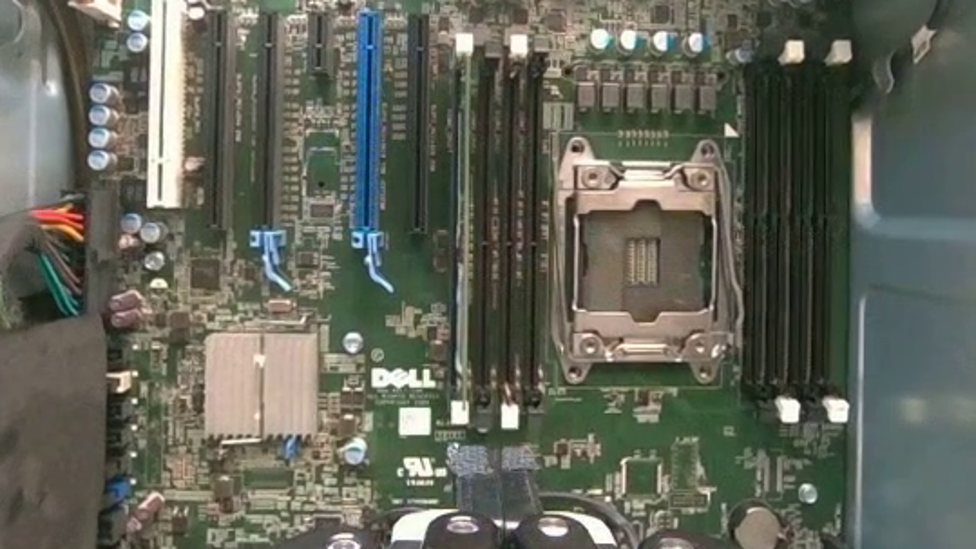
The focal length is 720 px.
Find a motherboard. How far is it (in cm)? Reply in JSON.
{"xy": [428, 163], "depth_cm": 30.1}
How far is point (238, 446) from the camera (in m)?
0.298
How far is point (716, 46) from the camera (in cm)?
30.9
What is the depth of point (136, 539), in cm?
29.4
